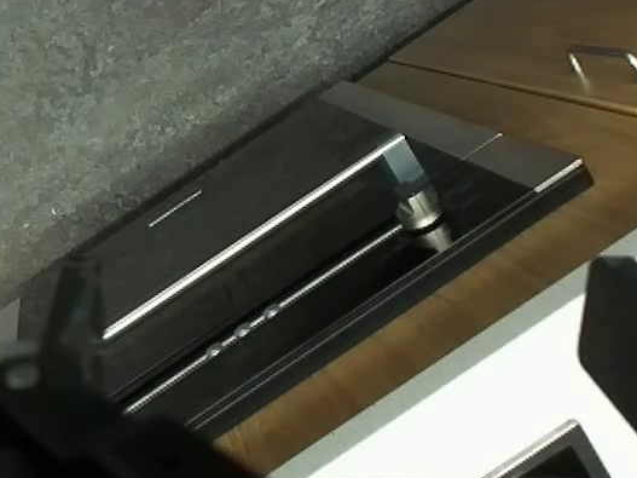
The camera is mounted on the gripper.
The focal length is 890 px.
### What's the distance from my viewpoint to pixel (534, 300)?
Approx. 59.9cm.

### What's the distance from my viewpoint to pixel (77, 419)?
Approx. 10.4cm.

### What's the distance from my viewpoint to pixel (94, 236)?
Approx. 138.9cm.

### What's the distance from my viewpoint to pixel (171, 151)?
Approx. 137.4cm.

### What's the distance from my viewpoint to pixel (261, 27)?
Approx. 134.2cm.

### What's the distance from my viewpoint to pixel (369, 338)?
Approx. 70.3cm.

